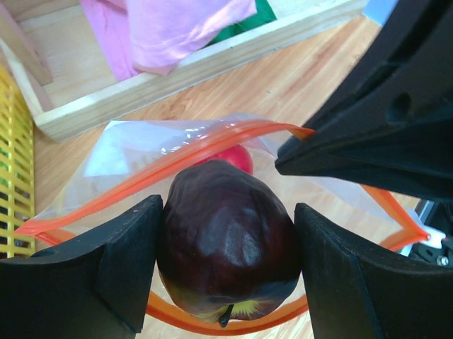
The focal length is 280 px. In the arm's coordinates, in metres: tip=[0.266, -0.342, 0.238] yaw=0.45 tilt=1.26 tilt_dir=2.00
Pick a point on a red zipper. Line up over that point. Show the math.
Red zipper: at (170, 159)
Going straight down, the gripper lands at: (229, 206)
Gap right in the picture ≈ -0.027 m
Gap up in the picture ≈ 0.005 m
Picture right, in the arm's axes = (cos(yaw), sin(yaw)) = (cos(0.45), sin(0.45)) = (0.900, 0.435)
Picture up, in the arm's axes = (-sin(yaw), cos(yaw)) = (-0.435, 0.900)
Move = gap right · picture right + gap up · picture up = -0.027 · (0.900, 0.435) + 0.005 · (-0.435, 0.900) = (-0.026, -0.007) m
Goal = tip + move = (0.266, -0.342) + (-0.026, -0.007) = (0.240, -0.349) m
Length of the move = √((-0.026)² + (-0.007)²) = 0.027 m
Lined up to begin with (within 0.02 m)? 0.027 ≥ 0.02, so no
